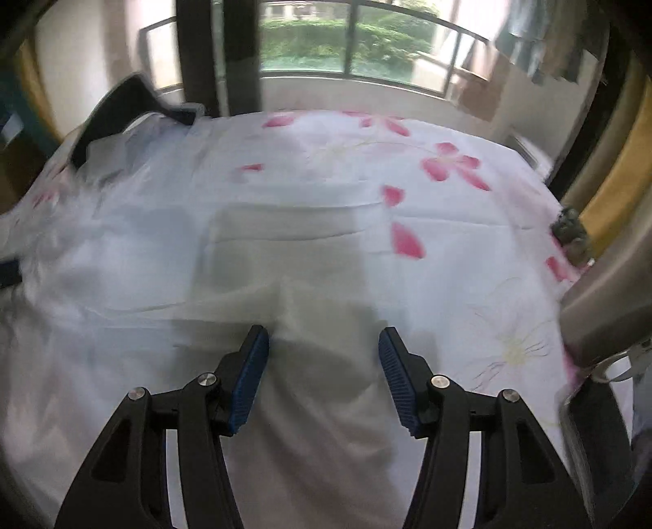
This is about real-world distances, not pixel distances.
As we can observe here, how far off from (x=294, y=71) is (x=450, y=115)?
44.26 inches

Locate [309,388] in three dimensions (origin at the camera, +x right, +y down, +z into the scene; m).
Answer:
(-0.006, 0.055, 0.108)

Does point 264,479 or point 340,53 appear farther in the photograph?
point 340,53

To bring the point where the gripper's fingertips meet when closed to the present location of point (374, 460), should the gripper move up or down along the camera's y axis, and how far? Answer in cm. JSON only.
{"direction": "down", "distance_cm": 5.2}

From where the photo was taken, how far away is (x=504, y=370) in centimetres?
11.6

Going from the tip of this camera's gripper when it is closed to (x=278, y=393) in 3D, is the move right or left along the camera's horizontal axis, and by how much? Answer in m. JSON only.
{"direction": "left", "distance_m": 0.022}

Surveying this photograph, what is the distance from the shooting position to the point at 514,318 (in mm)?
136

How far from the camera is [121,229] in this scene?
164 millimetres

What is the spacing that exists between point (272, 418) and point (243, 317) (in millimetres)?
54

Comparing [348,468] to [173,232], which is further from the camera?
[173,232]

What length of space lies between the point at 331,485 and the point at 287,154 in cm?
26.7

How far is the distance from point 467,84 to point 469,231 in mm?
1752

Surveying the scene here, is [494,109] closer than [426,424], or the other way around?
[426,424]

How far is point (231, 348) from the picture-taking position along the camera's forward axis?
4.60 inches

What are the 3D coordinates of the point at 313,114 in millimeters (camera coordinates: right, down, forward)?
(-14, -218, 305)

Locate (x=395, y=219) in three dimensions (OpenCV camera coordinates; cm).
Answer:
(5.4, -3.8, 18.2)

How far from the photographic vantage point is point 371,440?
96 millimetres

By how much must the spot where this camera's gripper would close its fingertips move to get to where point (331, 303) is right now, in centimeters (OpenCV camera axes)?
(0.3, -1.8, 0.8)

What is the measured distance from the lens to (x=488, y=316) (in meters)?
0.14

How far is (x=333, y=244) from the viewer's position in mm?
164

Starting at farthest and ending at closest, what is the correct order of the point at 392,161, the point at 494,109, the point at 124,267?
the point at 494,109, the point at 392,161, the point at 124,267

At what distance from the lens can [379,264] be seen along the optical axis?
0.16 metres

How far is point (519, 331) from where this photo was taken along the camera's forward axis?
0.13 m

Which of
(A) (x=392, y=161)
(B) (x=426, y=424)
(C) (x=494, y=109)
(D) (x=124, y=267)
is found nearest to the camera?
(B) (x=426, y=424)

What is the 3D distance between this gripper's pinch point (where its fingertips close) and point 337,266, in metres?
0.05

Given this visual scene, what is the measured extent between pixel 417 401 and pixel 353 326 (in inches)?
2.48

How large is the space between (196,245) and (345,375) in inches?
5.02
